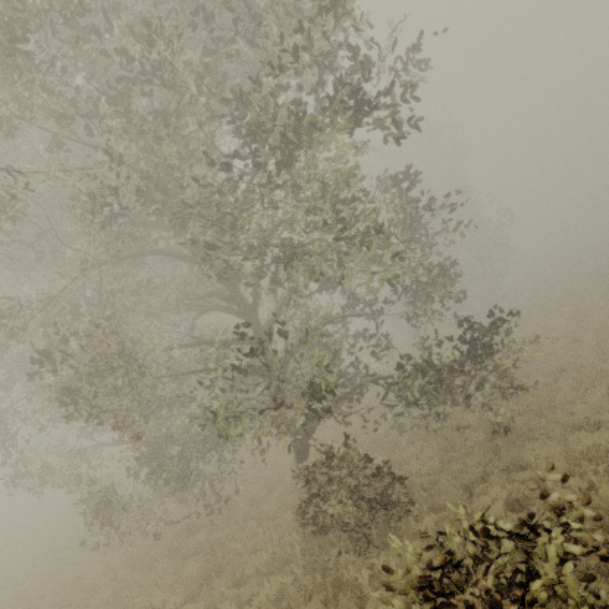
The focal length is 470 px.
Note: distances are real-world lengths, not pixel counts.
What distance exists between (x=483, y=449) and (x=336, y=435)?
846 centimetres

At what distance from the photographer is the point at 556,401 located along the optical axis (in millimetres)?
13522

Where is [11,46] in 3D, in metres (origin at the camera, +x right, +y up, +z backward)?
(-4.40, 3.79, -7.21)

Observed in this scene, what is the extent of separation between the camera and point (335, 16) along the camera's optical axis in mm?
7571

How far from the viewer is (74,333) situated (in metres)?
9.72

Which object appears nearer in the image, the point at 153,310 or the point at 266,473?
the point at 153,310

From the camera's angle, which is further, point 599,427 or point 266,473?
point 266,473

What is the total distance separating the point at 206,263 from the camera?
8.78 meters

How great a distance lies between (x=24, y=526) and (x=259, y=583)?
29.0 m

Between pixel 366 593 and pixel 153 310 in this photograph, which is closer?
pixel 366 593

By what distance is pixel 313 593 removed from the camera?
8772 mm

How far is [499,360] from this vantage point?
1188 cm

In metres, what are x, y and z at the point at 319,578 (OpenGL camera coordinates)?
(0.28, -5.41, -8.68)

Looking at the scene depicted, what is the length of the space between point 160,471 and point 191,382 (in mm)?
3539

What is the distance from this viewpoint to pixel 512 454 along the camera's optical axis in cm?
1079

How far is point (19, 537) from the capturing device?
27137 millimetres

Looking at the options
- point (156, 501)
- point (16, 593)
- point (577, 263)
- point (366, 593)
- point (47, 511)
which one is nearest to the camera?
point (366, 593)

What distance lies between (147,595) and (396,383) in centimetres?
858

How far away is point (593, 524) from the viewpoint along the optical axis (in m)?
4.27

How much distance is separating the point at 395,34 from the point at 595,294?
2302 centimetres

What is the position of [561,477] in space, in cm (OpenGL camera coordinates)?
(237, -164, -438)

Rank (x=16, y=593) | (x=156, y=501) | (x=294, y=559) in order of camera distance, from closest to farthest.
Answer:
(x=294, y=559)
(x=156, y=501)
(x=16, y=593)
